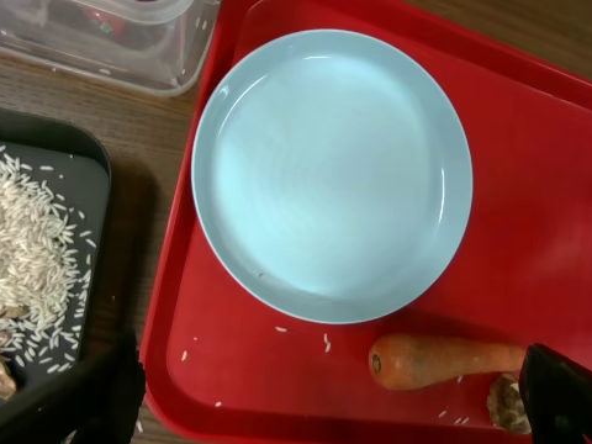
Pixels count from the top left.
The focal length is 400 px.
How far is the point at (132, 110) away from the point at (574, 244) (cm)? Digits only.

34.4

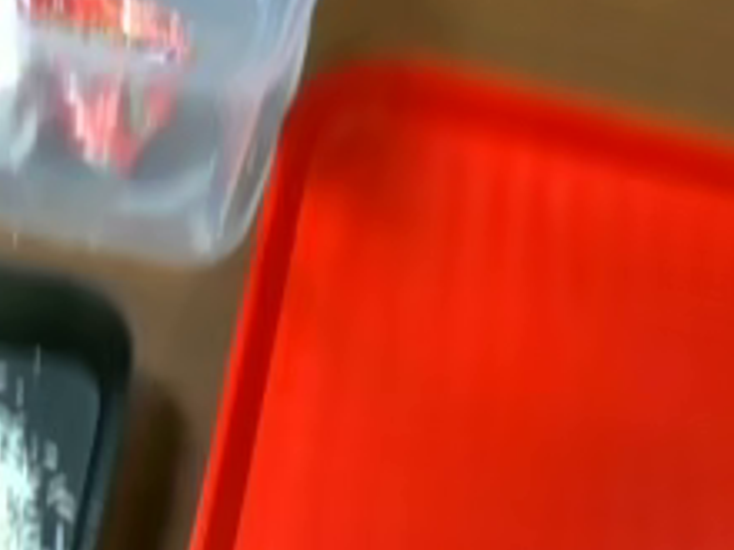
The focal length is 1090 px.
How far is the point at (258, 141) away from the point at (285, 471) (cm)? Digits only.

11.8

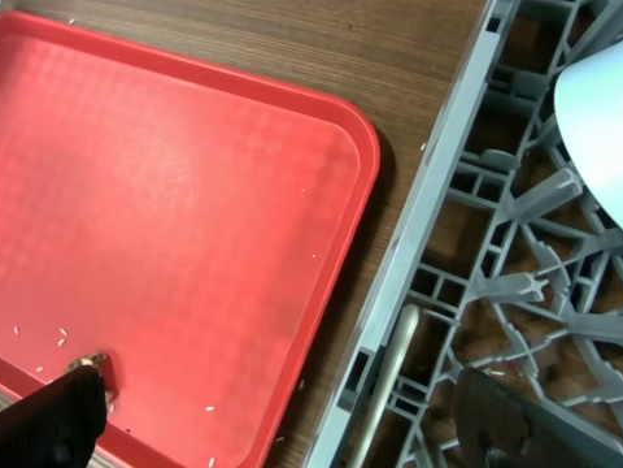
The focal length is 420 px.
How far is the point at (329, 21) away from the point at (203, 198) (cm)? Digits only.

17.2

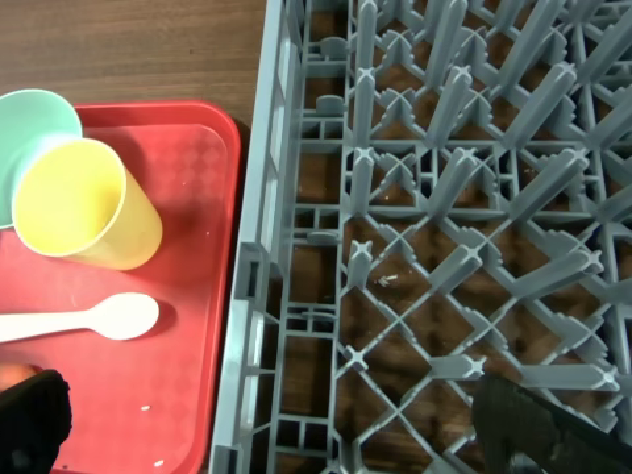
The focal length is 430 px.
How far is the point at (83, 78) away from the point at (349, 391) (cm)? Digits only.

36.4

